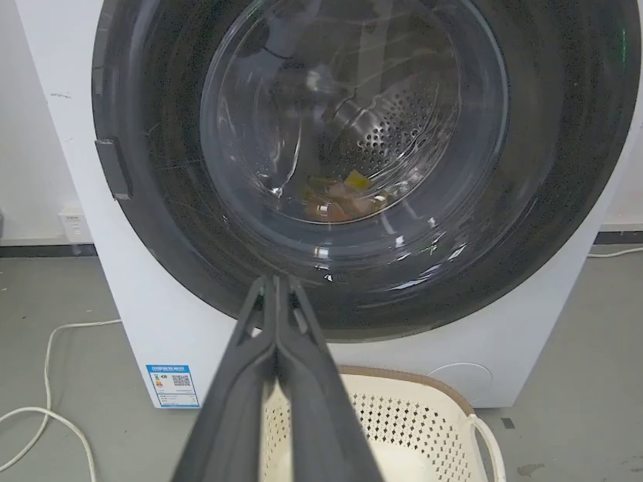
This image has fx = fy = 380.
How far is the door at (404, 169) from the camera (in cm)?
36.2
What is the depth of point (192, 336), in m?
0.545
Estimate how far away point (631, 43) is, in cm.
27.9
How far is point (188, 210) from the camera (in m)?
0.408
